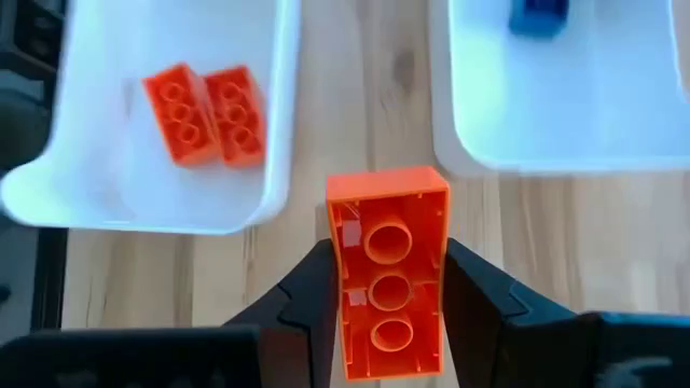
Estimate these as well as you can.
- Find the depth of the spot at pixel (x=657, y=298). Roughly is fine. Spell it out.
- Nine inches.
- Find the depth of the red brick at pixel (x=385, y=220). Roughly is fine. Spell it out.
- Four inches.
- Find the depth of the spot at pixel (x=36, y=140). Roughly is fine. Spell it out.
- Ten inches.
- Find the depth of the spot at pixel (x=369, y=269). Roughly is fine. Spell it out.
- Four inches.
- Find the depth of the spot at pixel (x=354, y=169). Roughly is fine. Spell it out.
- Ten inches.
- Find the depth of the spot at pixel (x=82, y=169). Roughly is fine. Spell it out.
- Nine inches.
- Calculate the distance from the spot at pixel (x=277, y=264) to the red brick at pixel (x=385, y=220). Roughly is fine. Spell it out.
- Seven inches.
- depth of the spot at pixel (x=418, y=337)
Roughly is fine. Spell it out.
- Four inches.
